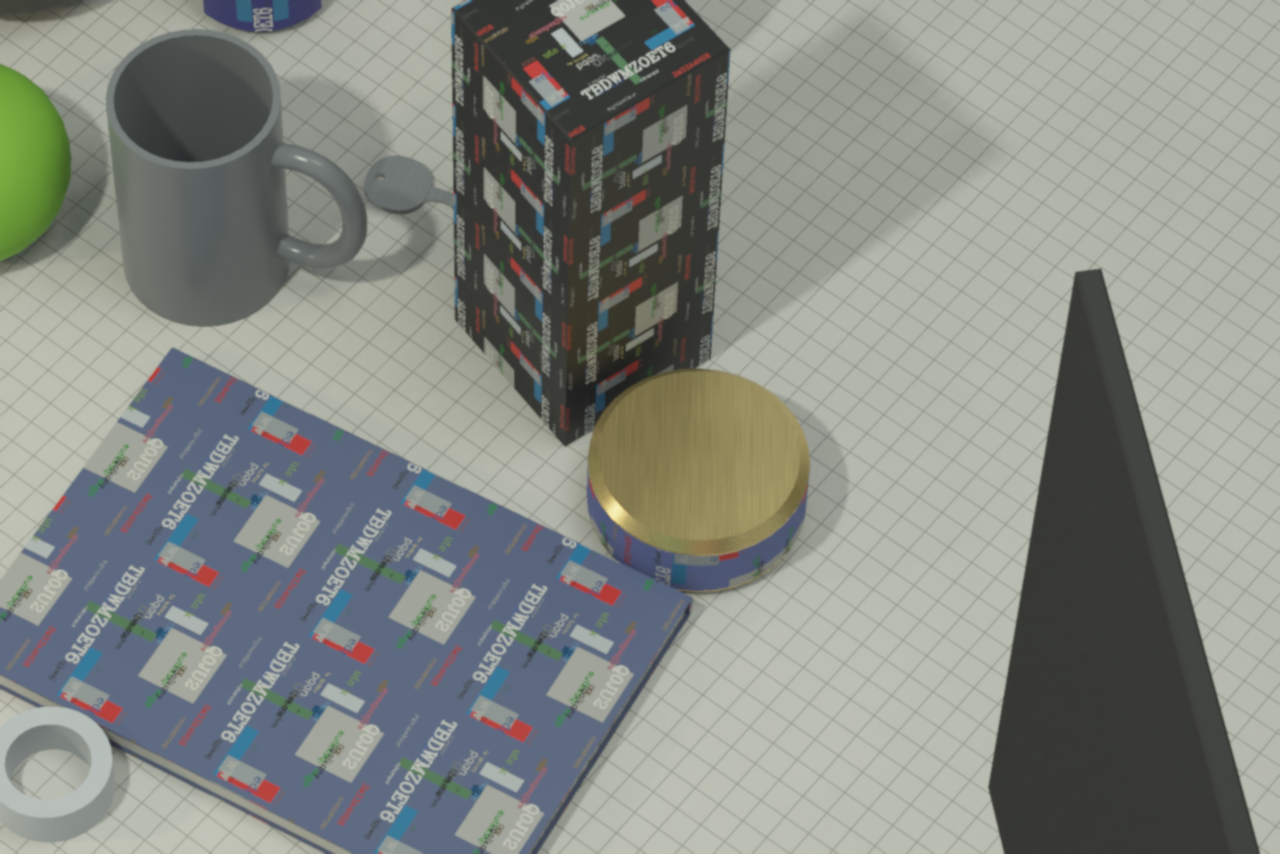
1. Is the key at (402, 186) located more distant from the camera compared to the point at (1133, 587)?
Yes
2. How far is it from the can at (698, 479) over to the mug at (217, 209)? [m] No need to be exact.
Approx. 0.2m
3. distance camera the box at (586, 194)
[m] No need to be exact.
Approx. 1.8m
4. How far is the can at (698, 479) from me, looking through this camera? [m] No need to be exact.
Approx. 1.9m
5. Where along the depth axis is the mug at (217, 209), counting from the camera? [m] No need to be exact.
Approx. 1.9m
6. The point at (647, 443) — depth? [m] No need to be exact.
Approx. 1.9m
